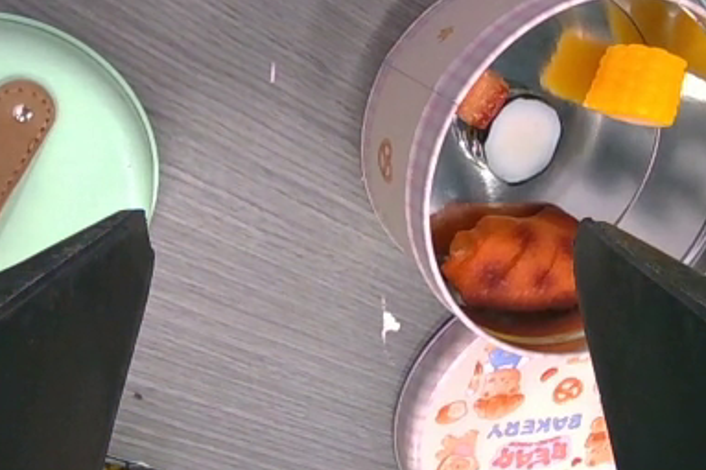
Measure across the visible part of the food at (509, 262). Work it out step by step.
Physical span ~ 3.7 cm
Endpoints: (509, 216), (509, 310)
Apparent span = 310 - 216 = 94 px
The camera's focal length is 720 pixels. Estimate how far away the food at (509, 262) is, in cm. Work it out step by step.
Distance from the camera = focal length * physical span / apparent span = 720 * 3.7 / 94 = 28.3 cm
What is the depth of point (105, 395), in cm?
12.4
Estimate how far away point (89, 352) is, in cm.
11.6
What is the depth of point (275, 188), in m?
0.279
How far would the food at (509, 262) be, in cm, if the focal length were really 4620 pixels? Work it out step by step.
Distance from the camera = focal length * physical span / apparent span = 4620 * 3.7 / 94 = 181.9 cm
